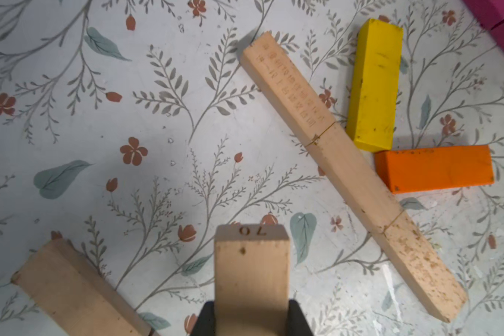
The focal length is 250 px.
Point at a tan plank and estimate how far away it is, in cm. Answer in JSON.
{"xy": [267, 64], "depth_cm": 16.8}
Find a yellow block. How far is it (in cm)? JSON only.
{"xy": [376, 70], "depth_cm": 18.0}
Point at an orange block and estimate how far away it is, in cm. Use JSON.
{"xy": [456, 166], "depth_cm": 18.3}
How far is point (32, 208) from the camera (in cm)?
15.0
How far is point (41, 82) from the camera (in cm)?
15.7
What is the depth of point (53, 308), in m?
0.136
